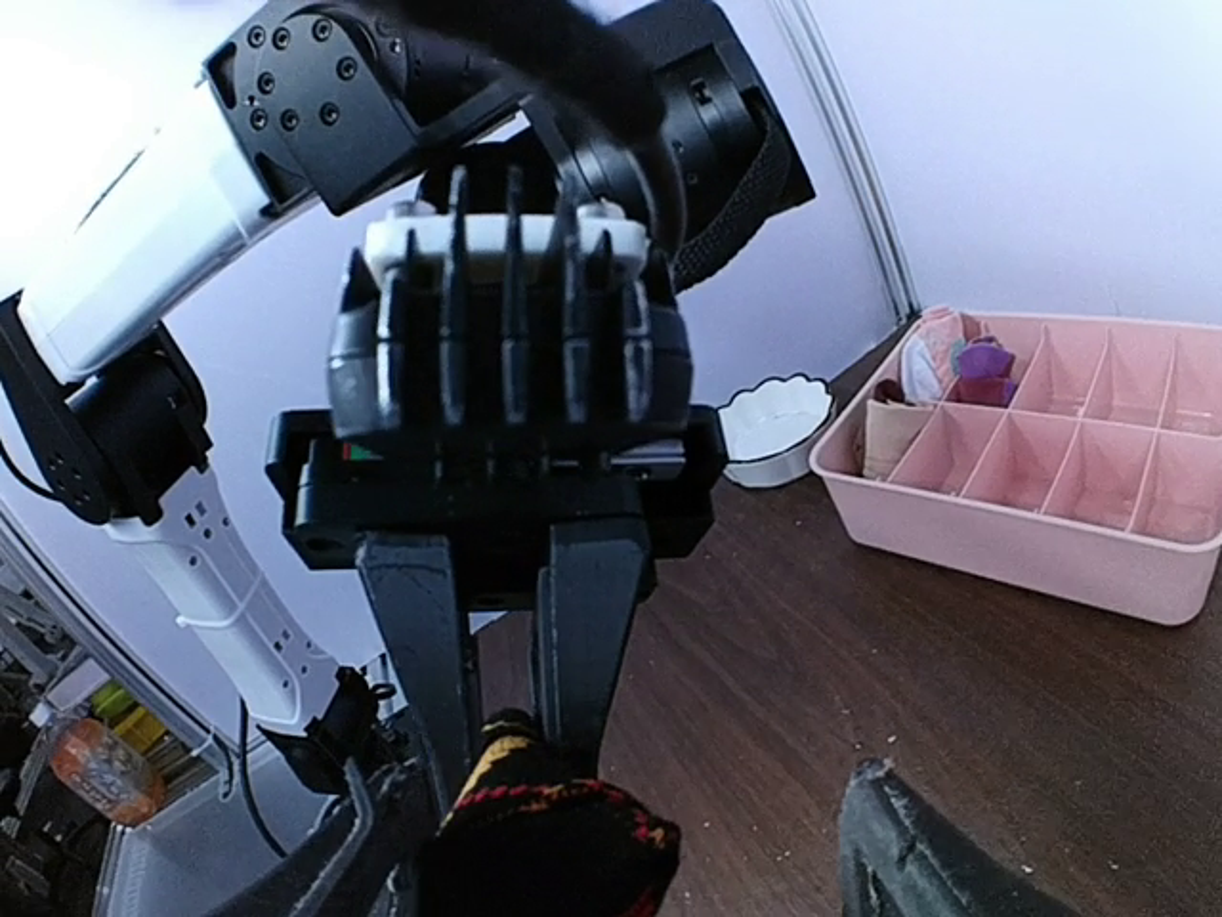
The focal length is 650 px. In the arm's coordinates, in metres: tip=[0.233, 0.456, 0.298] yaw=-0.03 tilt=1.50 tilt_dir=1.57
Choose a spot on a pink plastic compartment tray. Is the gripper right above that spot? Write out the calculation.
Pink plastic compartment tray: pixel (1079, 495)
Going straight down, the gripper lands at: (633, 803)
Gap right in the picture ≈ 0.240 m
Gap up in the picture ≈ 0.268 m
Picture right, in the arm's axes = (cos(yaw), sin(yaw)) = (cos(-0.03), sin(-0.03)) = (1.000, -0.030)
Picture up, in the arm's axes = (-sin(yaw), cos(yaw)) = (0.030, 1.000)
Move = gap right · picture right + gap up · picture up = 0.240 · (1.000, -0.030) + 0.268 · (0.030, 1.000) = (0.248, 0.261) m
New position = tip + move = (0.233, 0.456) + (0.248, 0.261) = (0.481, 0.717) m
Length of the move = √(0.248² + 0.261²) = 0.360 m
Lined up (within 0.02 m)? 0.360 ≥ 0.02, so no
